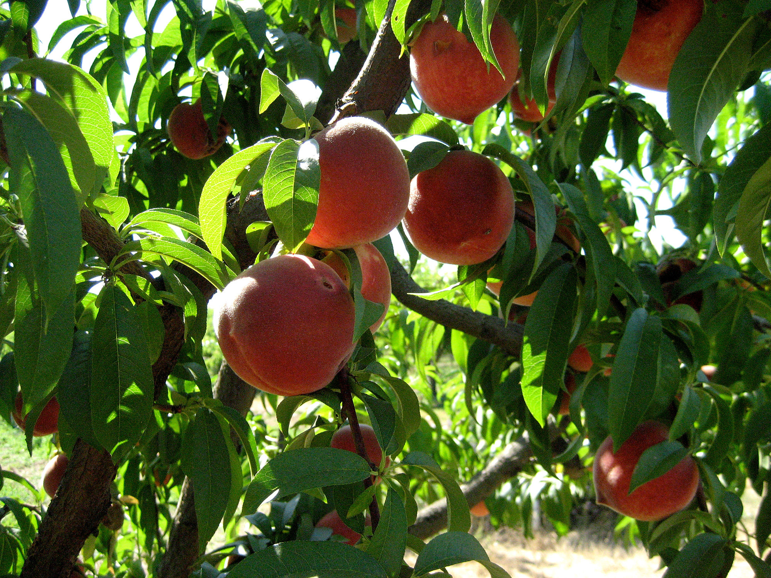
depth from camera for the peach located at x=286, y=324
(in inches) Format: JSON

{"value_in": 18.1}

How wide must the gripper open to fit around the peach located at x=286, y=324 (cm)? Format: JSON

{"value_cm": 7.7}

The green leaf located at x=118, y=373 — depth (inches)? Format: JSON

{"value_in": 19.0}

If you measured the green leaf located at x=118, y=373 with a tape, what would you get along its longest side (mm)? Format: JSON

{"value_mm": 99}

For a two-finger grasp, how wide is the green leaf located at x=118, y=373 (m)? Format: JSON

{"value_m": 0.034}

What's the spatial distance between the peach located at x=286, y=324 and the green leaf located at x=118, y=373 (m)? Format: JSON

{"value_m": 0.105}

